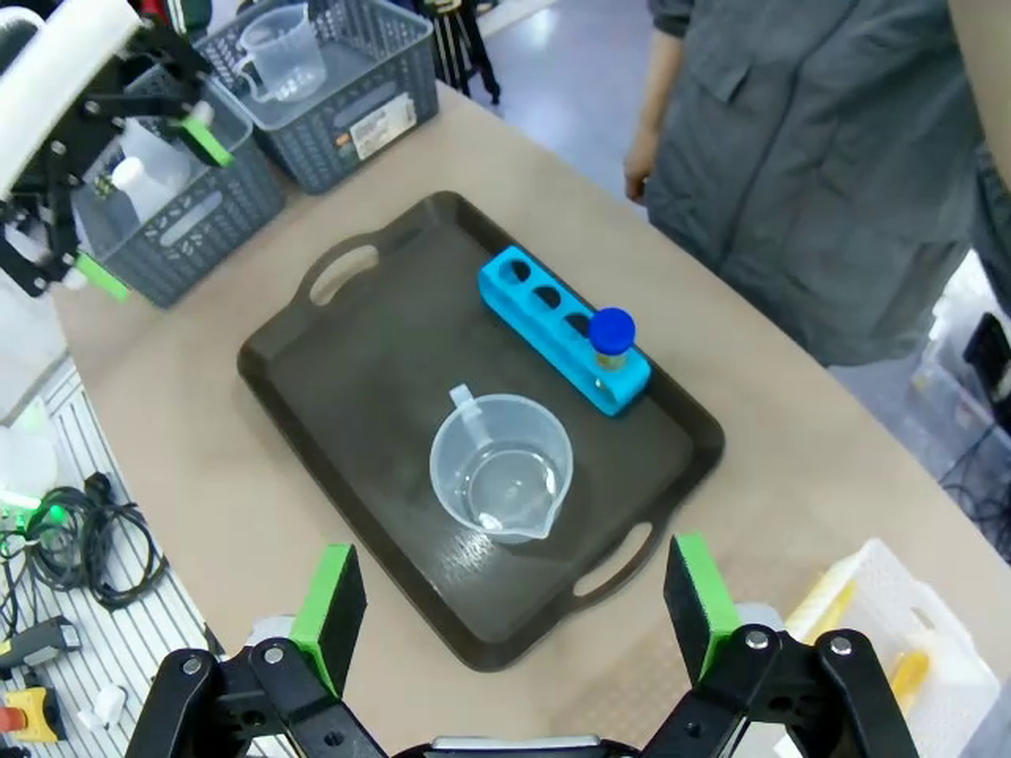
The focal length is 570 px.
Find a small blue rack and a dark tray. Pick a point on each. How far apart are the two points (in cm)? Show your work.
Small blue rack: pixel (531, 300), depth: about 48.5 cm
Dark tray: pixel (353, 375), depth: about 53.6 cm
Difference across the image: about 17.9 cm
Depth difference = 53.6 - 48.5 = 5.1 cm
Straight-line distance = sqrt(difference across the image^2 + depth difference^2) = sqrt(17.9^2 + 5.1^2) = 18.6 cm
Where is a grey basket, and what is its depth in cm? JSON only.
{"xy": [373, 43], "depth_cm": 66.9}
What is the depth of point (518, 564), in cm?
46.1
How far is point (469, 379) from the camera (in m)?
0.52
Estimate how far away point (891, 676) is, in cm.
36.8
